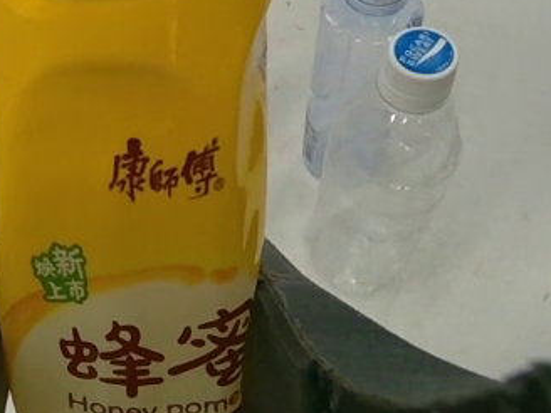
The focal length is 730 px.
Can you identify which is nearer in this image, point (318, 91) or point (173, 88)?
point (173, 88)

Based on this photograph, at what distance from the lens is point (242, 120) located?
90 millimetres

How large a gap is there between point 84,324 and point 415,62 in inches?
9.65

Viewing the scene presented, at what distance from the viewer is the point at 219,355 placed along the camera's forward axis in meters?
0.104

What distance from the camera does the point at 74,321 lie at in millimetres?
96

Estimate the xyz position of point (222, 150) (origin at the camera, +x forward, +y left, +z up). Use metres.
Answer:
(0.088, 0.007, 0.007)

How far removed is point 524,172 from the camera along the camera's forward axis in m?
0.544

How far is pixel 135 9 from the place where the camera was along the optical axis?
76mm

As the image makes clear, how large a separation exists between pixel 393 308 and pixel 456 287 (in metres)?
0.043

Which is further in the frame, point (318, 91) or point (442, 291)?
point (442, 291)

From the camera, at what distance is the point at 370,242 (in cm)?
42.9

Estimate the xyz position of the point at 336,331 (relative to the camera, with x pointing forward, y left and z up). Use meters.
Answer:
(0.091, -0.007, -0.015)

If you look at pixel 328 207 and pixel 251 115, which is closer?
pixel 251 115

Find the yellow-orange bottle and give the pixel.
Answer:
[118,155]

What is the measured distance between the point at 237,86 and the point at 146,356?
0.040 m

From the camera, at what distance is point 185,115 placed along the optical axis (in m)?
0.083

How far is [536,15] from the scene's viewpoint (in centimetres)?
61.7
